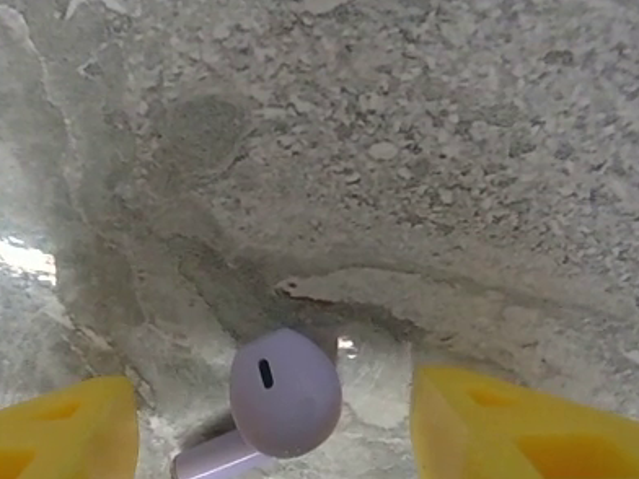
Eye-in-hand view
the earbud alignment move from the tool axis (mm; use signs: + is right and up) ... [1, 9]
